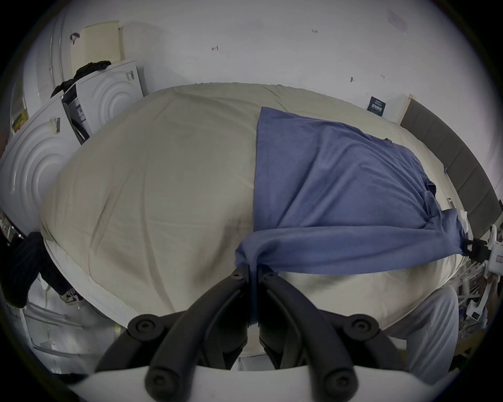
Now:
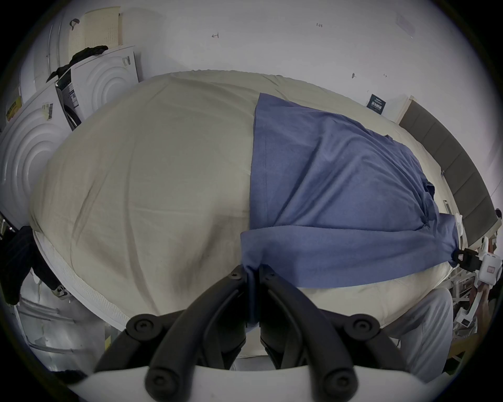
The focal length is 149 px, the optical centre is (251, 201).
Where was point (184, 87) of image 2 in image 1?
[189, 103]
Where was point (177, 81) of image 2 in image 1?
[181, 96]
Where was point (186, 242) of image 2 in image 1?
[200, 250]
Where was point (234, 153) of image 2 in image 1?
[240, 168]
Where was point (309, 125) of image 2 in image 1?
[309, 136]
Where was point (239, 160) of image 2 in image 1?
[244, 175]
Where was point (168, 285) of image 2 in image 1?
[183, 288]
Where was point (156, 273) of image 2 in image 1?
[173, 278]
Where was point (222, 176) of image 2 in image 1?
[229, 190]
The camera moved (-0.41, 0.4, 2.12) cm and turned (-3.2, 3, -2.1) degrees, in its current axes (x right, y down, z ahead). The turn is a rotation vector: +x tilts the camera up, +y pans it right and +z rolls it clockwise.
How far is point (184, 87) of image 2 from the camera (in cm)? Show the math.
In image 1: (189, 103)
Lens distortion: too large to triangulate
Depth by eye ≈ 38.5 cm
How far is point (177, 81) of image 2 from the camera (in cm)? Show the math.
In image 1: (181, 96)
Lens distortion: too large to triangulate
Depth by eye ≈ 44.9 cm
